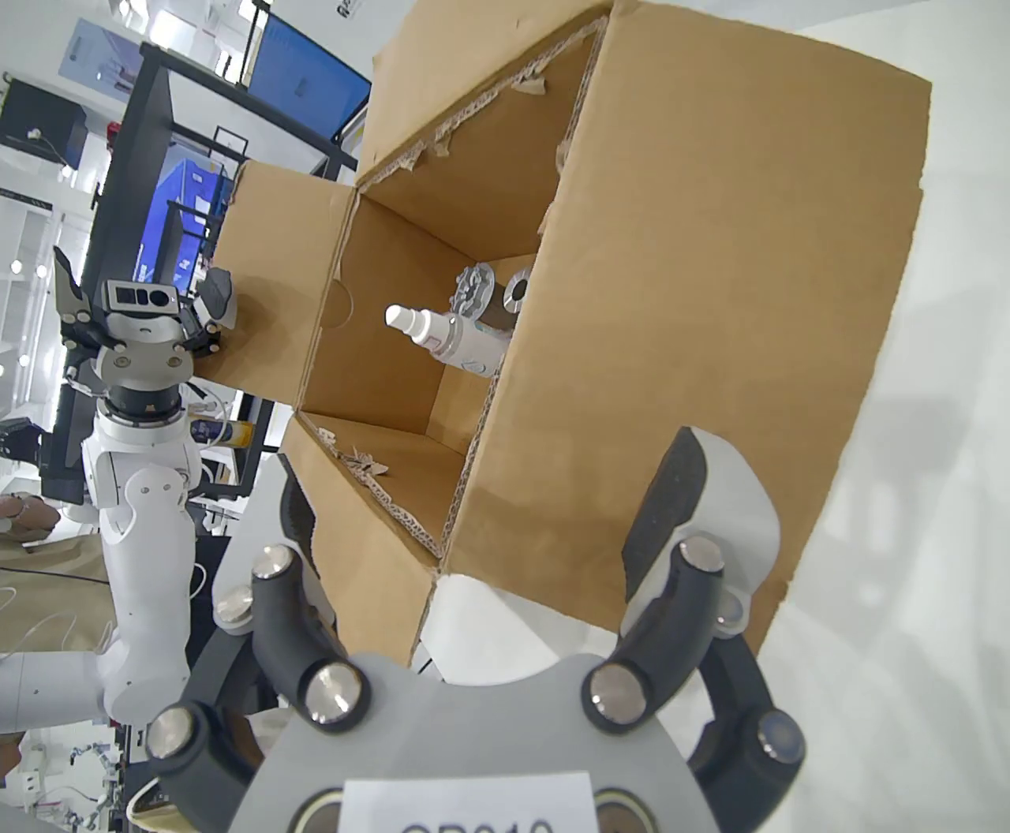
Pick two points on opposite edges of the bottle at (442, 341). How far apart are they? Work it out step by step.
Real span ~ 4.0 cm
Endpoints: (436, 359), (452, 313)
Apparent span = sqrt((452 - 436)**2 + (359 - 313)**2) = 49 px
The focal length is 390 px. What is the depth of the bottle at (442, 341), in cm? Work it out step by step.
Depth = focal length * real span / apparent span = 390 * 4.0 / 49 = 31.8 cm
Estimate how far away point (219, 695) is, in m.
0.07
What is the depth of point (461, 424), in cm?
43.6
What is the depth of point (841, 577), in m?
0.18
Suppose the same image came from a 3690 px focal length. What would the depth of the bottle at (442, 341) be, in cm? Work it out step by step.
Depth = focal length * real span / apparent span = 3690 * 4.0 / 49 = 301.2 cm
